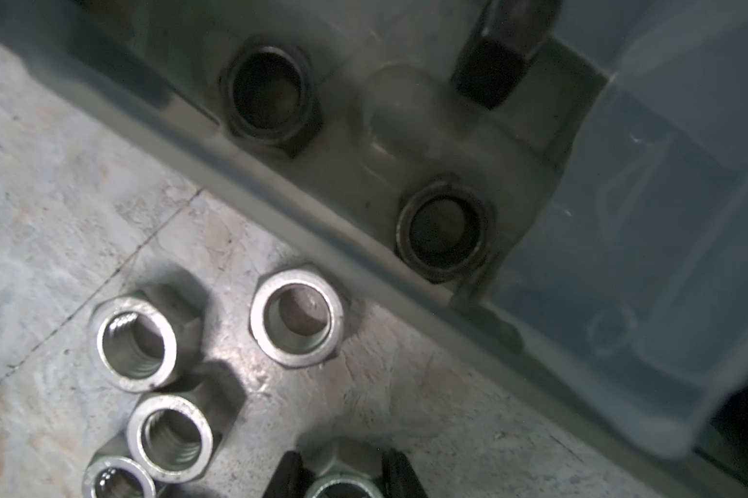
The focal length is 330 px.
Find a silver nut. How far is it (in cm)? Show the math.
Position in the image: (124, 319)
Edges: (134, 293), (162, 386)
Span in pixels = sqrt((162 - 134)^2 + (386 - 293)^2) = 97 px
Physical span ≈ 2.3 cm
Depth = focal length * physical span / span in pixels = 330 * 2.3 / 97 = 7.8 cm
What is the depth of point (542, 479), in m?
0.10
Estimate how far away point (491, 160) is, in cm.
8.1
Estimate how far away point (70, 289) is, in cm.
9.4
